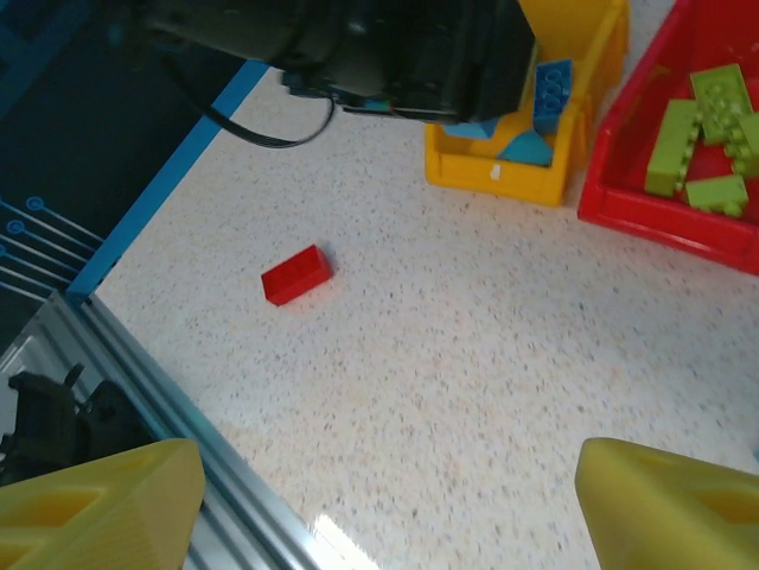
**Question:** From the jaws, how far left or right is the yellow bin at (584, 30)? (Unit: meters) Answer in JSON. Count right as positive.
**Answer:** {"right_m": 0.170}

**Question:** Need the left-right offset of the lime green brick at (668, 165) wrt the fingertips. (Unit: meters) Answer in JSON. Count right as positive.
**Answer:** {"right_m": 0.198}

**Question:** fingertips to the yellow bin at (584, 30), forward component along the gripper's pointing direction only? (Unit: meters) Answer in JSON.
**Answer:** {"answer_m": 0.384}

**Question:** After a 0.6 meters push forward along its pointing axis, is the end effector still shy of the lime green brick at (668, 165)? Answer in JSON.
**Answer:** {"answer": false}

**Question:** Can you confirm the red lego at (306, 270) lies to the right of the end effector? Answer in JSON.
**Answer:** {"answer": false}

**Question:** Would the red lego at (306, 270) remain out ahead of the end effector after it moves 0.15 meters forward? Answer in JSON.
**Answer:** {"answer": true}

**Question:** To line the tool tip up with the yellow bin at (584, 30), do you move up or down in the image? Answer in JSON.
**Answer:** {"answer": "up"}

